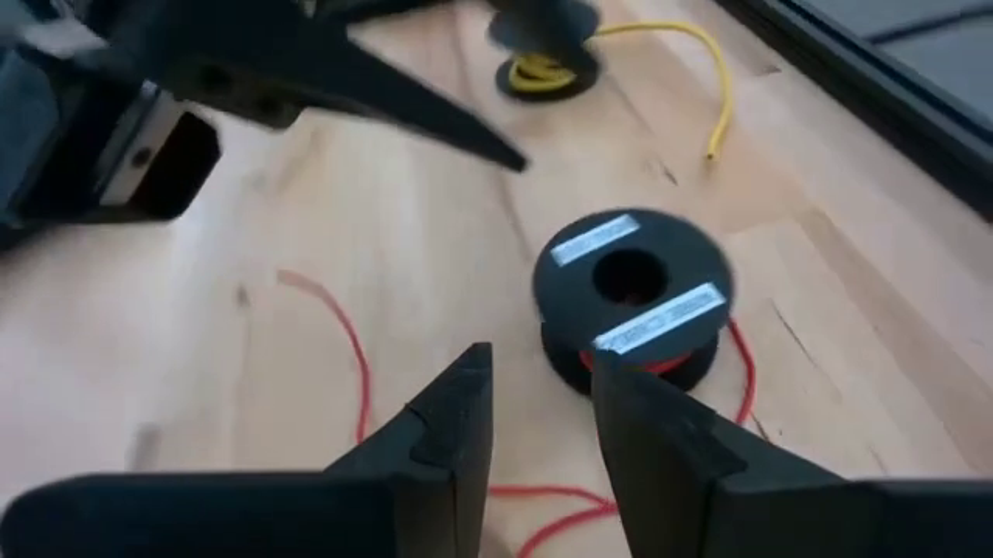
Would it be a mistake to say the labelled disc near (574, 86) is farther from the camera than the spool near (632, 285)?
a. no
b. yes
a. no

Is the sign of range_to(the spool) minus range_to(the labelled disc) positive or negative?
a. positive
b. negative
b. negative

